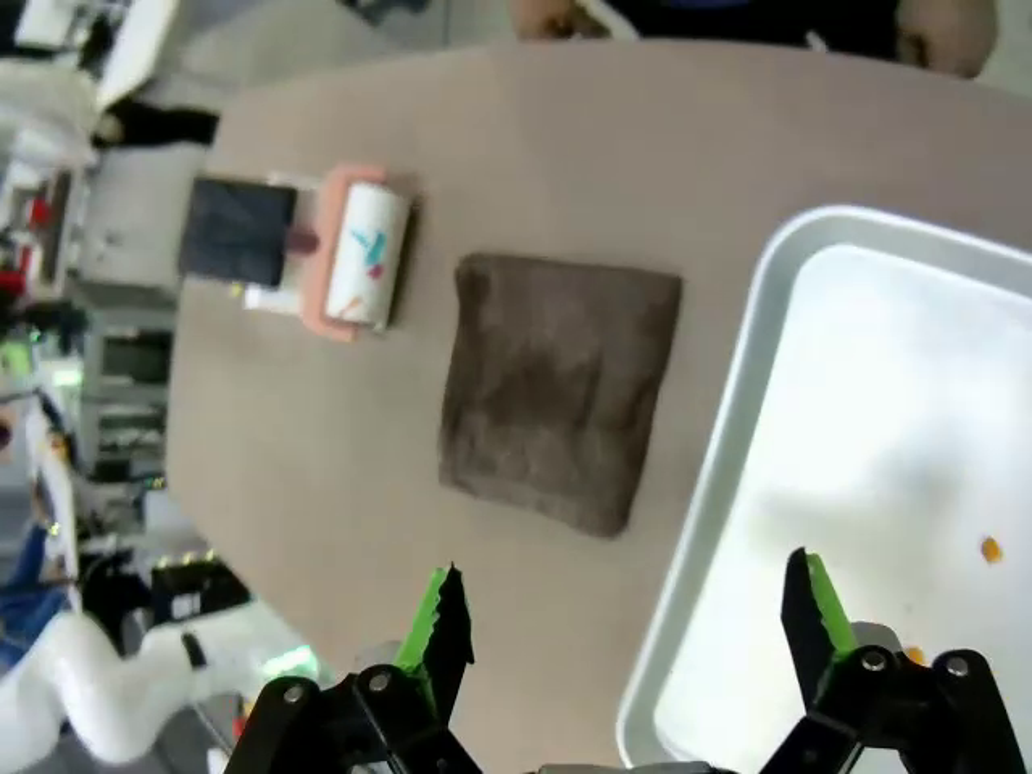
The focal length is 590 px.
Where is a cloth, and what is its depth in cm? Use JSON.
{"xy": [557, 386], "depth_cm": 36.6}
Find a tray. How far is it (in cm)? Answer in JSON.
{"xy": [871, 405], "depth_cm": 26.3}
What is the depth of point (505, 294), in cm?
38.8
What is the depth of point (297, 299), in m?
0.437
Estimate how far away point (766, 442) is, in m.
0.297
